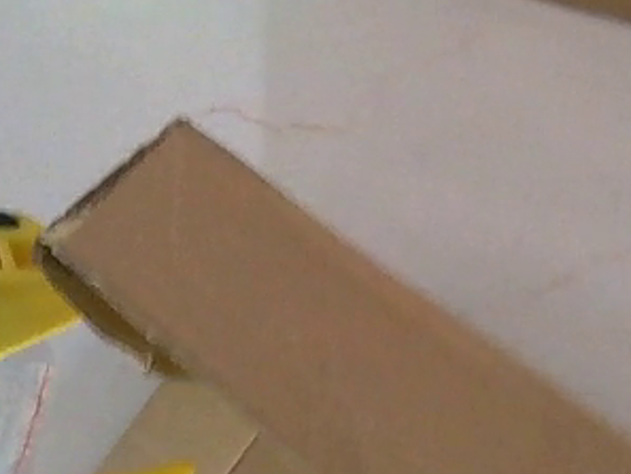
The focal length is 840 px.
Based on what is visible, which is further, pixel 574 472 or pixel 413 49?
pixel 413 49

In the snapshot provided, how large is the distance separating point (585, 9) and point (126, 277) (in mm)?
237

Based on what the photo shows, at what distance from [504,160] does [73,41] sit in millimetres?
246

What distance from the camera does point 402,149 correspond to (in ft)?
1.206

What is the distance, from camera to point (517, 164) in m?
0.344

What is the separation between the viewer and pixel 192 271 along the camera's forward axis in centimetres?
20.1

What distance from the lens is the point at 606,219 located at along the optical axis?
12.69 inches

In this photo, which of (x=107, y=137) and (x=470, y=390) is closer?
(x=470, y=390)

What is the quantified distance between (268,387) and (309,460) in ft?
0.062

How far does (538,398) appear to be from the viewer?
0.171 metres

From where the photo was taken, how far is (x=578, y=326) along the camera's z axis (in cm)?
31.5

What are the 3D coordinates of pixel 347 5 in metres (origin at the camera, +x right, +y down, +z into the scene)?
(0.016, -0.107, 0.400)

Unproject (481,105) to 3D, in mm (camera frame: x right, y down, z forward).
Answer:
(71, -56, 358)

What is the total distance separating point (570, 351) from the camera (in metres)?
0.313

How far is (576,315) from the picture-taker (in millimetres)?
316

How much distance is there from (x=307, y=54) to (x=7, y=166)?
0.569 feet

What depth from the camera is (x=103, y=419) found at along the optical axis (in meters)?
0.392

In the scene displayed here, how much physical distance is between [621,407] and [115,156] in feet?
0.887

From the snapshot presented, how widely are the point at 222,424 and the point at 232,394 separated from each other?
18.7cm

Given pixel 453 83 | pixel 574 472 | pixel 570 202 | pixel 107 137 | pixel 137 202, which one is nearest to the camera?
pixel 574 472

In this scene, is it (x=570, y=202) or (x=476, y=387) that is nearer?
(x=476, y=387)

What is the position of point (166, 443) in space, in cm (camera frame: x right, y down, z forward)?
(-6.6, 9.2, 37.4)

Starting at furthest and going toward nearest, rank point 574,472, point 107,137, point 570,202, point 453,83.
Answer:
1. point 107,137
2. point 453,83
3. point 570,202
4. point 574,472
